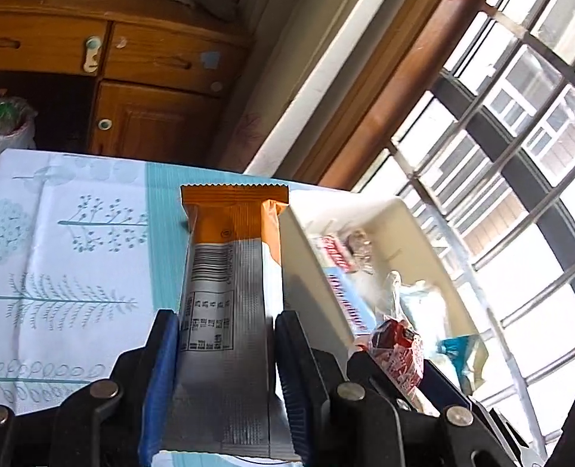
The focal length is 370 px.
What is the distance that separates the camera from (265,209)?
15.1 cm

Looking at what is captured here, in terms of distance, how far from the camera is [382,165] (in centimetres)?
86.3

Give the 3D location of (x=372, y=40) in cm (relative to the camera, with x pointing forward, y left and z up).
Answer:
(68.3, -19.3, 39.8)

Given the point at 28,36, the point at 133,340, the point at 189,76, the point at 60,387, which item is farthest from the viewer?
the point at 189,76

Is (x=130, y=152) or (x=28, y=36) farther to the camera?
(x=130, y=152)

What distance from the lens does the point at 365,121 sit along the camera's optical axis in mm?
767

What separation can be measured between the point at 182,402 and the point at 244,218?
2.99 inches

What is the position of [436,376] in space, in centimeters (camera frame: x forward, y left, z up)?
(21.1, -9.9, -9.0)

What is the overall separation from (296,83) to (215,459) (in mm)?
649

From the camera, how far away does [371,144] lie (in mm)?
834

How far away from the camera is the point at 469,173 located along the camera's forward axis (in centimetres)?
67.1

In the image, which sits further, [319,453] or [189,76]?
[189,76]

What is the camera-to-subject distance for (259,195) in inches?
6.15

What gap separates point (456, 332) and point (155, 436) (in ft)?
1.722

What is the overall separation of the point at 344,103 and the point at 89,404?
0.808 meters

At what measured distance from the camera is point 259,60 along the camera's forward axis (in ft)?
2.662

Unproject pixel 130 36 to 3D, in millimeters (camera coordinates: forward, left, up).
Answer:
(683, 332, 446)

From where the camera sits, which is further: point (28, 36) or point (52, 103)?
point (52, 103)

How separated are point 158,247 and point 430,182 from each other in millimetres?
577

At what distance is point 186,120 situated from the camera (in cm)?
93.6

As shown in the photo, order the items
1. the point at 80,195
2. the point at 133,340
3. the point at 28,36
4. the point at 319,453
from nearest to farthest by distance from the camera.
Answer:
the point at 319,453 → the point at 133,340 → the point at 80,195 → the point at 28,36

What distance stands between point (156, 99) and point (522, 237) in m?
0.872

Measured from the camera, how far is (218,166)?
3.156ft
